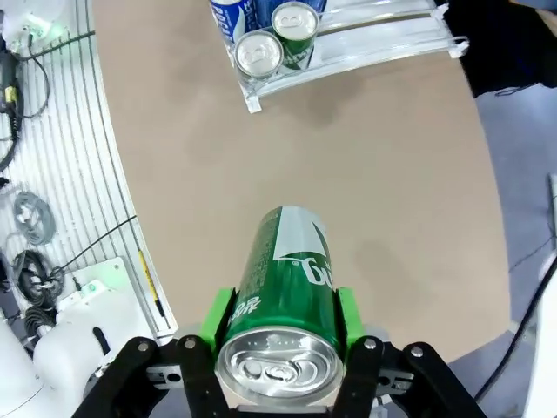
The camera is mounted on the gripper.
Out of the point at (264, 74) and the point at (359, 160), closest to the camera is the point at (264, 74).
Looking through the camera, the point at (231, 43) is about 16 in away.
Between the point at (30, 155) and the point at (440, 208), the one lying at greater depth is the point at (30, 155).
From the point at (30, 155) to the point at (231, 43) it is 23 in.
